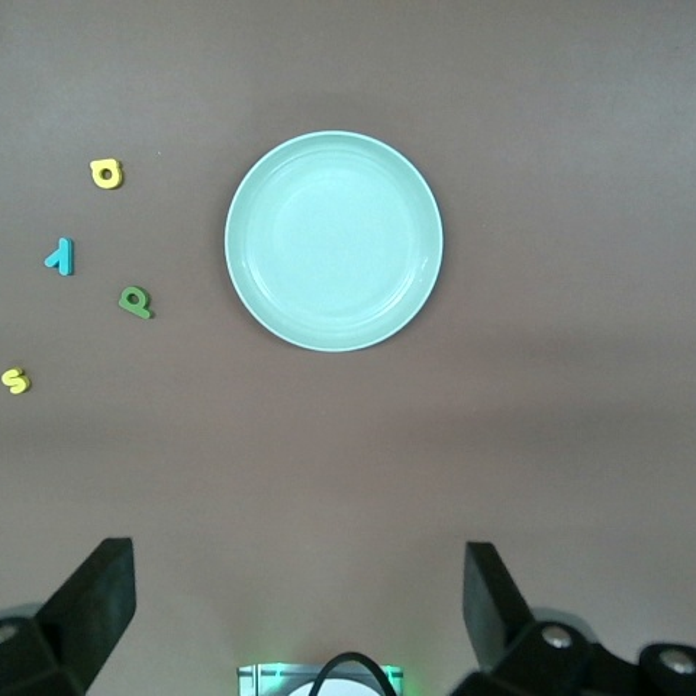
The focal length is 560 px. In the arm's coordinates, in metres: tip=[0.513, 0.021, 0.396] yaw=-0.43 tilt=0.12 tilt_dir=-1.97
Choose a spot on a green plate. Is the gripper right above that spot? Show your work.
Green plate: at (334, 242)
Going straight down, the gripper lands at: (324, 317)
Error right in the image: about 0.010 m
Error up in the image: about 0.072 m
Image right, in the arm's axes = (cos(yaw), sin(yaw)) = (cos(-0.43), sin(-0.43)) = (0.909, -0.417)
Image up, in the arm's axes = (-sin(yaw), cos(yaw)) = (0.417, 0.909)
Move = error right * image right + error up * image up = 0.010 * (0.909, -0.417) + 0.072 * (0.417, 0.909) = (0.039, 0.061) m
New position = tip + move = (0.513, 0.021) + (0.039, 0.061) = (0.552, 0.082) m
Length of the move = sqrt(0.039^2 + 0.061^2) = 0.072 m
Lined up (within 0.02 m)? 0.072 >= 0.02, so no
